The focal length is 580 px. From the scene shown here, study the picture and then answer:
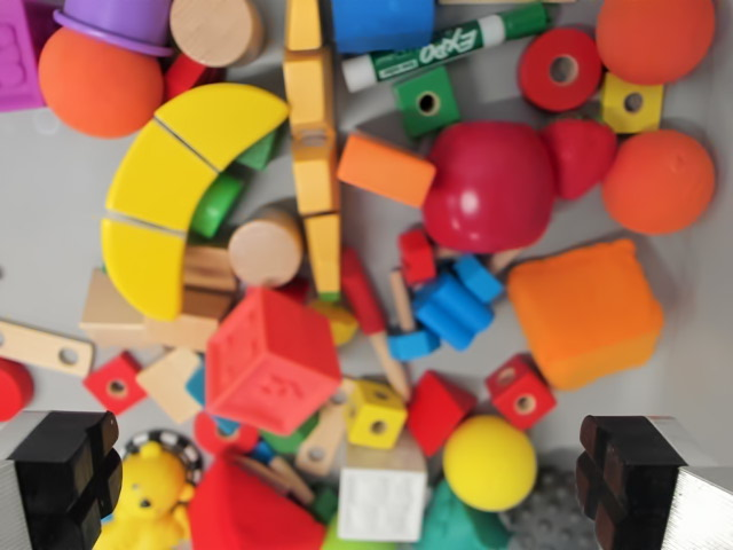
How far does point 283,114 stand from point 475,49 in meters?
0.120

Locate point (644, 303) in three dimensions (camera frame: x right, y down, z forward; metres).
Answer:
(0.167, 0.017, 0.362)

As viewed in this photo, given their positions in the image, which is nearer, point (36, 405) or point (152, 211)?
point (152, 211)

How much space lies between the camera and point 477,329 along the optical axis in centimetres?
37.1

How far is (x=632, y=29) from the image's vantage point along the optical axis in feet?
1.029

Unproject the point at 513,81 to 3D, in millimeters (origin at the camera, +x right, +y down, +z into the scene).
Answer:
(85, -120, 358)

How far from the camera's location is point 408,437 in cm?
41.4

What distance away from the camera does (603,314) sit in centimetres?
36.2

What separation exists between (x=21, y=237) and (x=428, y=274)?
0.872 feet

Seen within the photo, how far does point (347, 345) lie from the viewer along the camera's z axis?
16.16 inches

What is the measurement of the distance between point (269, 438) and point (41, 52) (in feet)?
0.886

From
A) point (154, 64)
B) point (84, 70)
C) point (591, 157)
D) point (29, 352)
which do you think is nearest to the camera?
point (84, 70)

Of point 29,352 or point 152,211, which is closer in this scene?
point 152,211

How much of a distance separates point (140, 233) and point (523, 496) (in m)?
0.293

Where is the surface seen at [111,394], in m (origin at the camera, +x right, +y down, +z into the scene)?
(-0.184, 0.083, 0.408)

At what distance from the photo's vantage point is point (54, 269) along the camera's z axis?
0.388 m

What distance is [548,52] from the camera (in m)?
0.340

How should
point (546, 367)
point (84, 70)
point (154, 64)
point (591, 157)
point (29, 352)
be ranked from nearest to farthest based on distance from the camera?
point (84, 70)
point (154, 64)
point (591, 157)
point (546, 367)
point (29, 352)

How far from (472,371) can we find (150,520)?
9.90 inches

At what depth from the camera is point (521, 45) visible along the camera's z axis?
0.351 metres

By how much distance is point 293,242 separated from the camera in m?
0.343

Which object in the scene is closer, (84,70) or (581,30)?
(84,70)

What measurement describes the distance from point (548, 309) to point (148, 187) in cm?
24.5
